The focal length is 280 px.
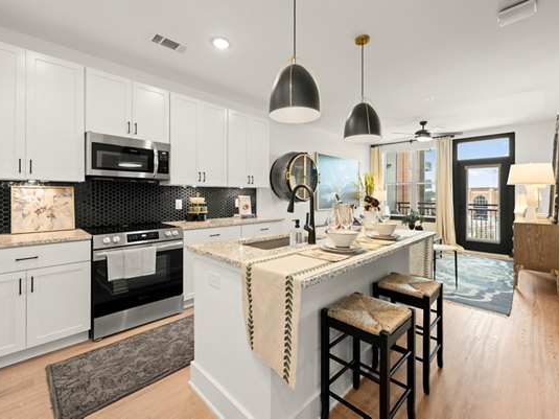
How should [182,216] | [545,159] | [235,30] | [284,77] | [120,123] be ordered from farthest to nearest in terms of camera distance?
[545,159]
[182,216]
[120,123]
[235,30]
[284,77]

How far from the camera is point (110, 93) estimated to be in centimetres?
283

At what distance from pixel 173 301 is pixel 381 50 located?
333 cm

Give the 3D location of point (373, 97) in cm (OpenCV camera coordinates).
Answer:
(137, -162, 397)

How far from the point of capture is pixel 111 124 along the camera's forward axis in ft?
9.35

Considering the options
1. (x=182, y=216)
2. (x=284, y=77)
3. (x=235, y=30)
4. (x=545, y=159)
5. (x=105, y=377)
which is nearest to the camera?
(x=284, y=77)

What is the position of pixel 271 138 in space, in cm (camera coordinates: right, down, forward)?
(-13, -122, 476)

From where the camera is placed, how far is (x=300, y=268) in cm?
134

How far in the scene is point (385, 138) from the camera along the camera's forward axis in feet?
21.7

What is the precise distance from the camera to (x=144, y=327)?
277 cm

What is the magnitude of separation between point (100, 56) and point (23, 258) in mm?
2113

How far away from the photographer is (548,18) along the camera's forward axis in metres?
2.15

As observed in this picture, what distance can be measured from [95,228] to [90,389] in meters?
1.57

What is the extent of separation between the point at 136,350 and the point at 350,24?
10.6 feet

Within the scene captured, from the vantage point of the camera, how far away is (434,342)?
92.7 inches

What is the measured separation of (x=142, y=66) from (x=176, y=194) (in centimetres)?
150

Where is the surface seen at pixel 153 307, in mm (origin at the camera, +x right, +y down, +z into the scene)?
(-1265, 988, 2853)

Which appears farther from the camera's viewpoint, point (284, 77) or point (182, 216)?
point (182, 216)

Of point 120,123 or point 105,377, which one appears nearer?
point 105,377

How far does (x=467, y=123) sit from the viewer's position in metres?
5.31

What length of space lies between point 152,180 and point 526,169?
4.79 meters

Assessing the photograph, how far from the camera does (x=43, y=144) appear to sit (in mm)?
2507
